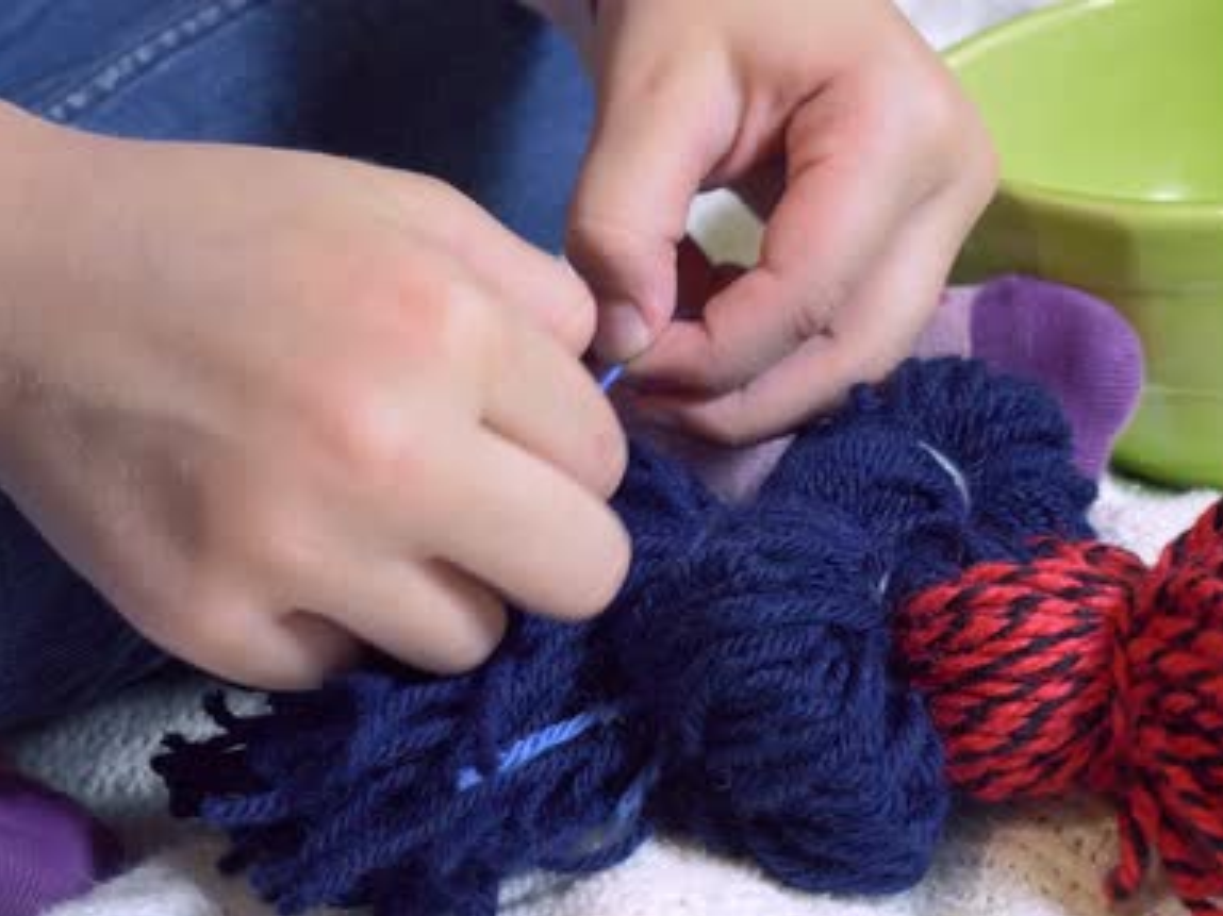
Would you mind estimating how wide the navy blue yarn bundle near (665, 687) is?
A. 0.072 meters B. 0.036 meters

A

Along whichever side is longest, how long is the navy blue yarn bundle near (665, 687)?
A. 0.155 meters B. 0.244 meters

A

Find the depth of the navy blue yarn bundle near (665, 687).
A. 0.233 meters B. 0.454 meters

B

